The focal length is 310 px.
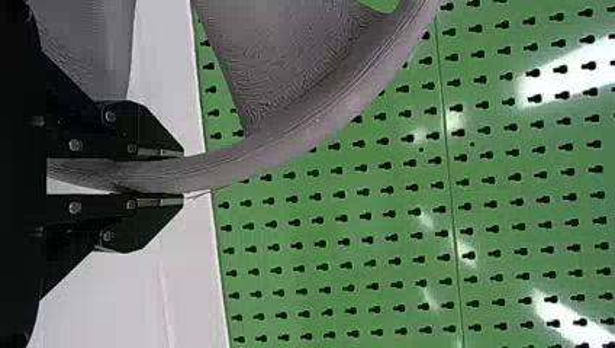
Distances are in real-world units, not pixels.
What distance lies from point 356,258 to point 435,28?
493 millimetres

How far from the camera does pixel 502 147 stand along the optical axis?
24.17 inches

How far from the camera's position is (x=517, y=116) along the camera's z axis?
1.997ft

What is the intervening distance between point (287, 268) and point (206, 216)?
0.203 meters

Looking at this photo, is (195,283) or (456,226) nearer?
(195,283)

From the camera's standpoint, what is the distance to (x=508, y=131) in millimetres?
612

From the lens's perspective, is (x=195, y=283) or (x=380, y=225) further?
(x=380, y=225)

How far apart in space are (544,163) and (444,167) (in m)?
0.191

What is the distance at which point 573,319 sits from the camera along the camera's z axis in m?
0.609

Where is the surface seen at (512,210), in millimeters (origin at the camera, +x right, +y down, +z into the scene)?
(404, 68, 616)

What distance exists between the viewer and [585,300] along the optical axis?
606 millimetres

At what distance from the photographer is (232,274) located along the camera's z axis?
0.685 metres

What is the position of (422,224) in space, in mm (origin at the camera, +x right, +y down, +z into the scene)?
(231, 96, 636)

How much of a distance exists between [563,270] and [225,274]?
688 millimetres

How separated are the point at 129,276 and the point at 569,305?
2.566 feet

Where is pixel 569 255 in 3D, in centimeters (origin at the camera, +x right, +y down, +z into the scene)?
(51.1, 15.5, 60.8)

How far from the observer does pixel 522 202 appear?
61.7cm

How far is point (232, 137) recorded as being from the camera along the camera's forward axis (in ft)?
2.200

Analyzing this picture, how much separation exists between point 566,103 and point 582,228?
0.804ft

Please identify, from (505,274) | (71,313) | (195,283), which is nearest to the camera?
(71,313)

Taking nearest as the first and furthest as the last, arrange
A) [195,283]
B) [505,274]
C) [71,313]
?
1. [71,313]
2. [195,283]
3. [505,274]

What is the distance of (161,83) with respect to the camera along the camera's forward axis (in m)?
0.579
